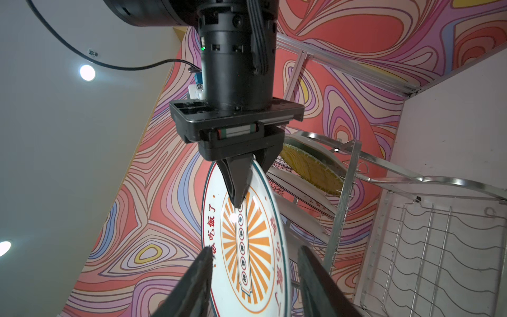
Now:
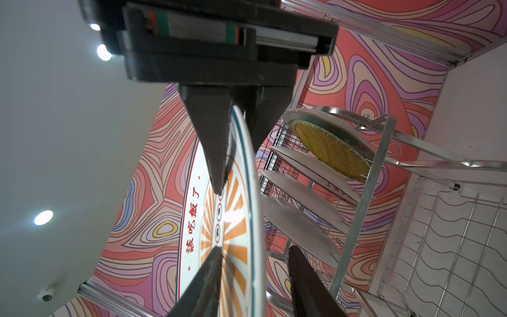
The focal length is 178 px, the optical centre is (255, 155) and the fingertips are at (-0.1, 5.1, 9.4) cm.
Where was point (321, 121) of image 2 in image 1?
[302, 144]
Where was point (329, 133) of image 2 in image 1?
[309, 155]
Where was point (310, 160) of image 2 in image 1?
[294, 178]
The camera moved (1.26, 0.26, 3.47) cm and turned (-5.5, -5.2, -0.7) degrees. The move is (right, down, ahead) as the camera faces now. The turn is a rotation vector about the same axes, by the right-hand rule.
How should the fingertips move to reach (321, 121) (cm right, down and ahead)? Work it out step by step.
In image 1: (302, 144)
Lens distortion: small
With the camera's turn undone = (302, 144) rotated by (5.5, 5.2, 0.7) degrees = (321, 127)
Shift in y = 127 − 121 = 6 px, too small to triangulate
Estimated depth ≈ 27.6 cm
Right of the camera ≈ 10.3 cm
Down from the camera ≈ -5.0 cm
Offset = (right, down, depth) − fingertips = (10.3, -5.0, 27.6) − (-0.1, 5.1, 9.4) = (10.4, -10.1, 18.2) cm
Would the fingertips close on that exact spot? no
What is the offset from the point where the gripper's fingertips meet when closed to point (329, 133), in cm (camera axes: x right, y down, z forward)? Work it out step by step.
In image 1: (309, 155)
Lens distortion: small
With the camera's turn undone = (309, 155) rotated by (5.5, 5.2, 0.7) degrees = (328, 138)
Shift in y = 138 − 133 = 5 px, too small to triangulate
Estimated depth ≈ 27.2 cm
Right of the camera ≈ 11.3 cm
Down from the camera ≈ -3.2 cm
Offset = (right, down, depth) − fingertips = (11.3, -3.2, 27.2) − (-0.1, 5.1, 9.4) = (11.4, -8.3, 17.8) cm
Would the fingertips close on that exact spot? no
